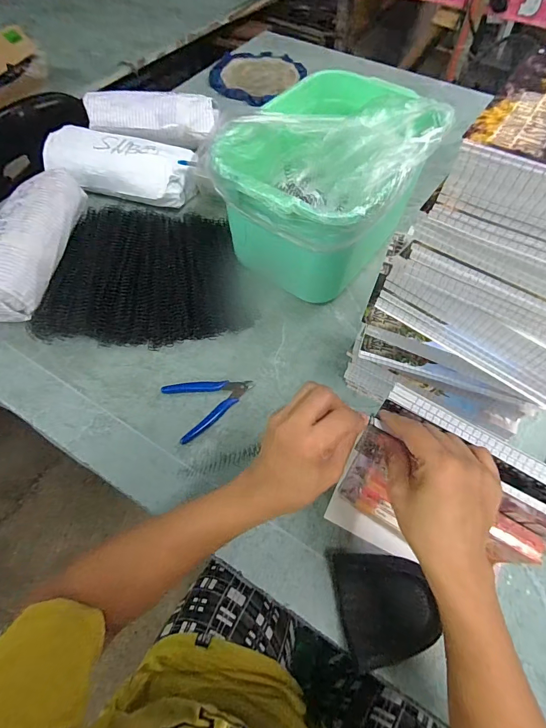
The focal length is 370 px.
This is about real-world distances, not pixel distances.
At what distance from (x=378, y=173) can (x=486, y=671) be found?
51.5 centimetres

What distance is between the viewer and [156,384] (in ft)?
1.787

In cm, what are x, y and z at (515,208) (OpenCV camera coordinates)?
(15.8, -10.1, 24.4)

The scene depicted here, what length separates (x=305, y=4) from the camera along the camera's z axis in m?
2.144

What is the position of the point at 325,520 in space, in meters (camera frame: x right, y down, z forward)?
(0.063, 0.187, 0.449)

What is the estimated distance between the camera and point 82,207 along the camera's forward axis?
2.123 feet

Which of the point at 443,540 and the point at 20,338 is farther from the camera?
the point at 20,338

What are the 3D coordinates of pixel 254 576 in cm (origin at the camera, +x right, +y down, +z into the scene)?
(-2.1, 24.0, 42.4)

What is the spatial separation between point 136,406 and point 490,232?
46.0cm

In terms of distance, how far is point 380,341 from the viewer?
16.91 inches

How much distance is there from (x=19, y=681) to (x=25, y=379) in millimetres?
415

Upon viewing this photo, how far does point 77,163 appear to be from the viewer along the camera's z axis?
0.722m

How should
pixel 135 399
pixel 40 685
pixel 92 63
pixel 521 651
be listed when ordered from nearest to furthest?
pixel 40 685 < pixel 521 651 < pixel 135 399 < pixel 92 63

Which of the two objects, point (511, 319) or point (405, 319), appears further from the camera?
point (405, 319)

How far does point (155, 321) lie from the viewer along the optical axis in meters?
0.575

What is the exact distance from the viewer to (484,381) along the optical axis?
405mm

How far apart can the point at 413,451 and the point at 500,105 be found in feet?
0.809

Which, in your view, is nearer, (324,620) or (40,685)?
(40,685)

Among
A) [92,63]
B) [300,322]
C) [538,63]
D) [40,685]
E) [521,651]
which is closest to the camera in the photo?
[40,685]

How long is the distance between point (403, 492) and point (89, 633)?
249 millimetres

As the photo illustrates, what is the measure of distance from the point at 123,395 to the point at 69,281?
202mm

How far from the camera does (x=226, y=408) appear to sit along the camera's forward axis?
51.9 cm

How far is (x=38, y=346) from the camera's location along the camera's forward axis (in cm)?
57.0
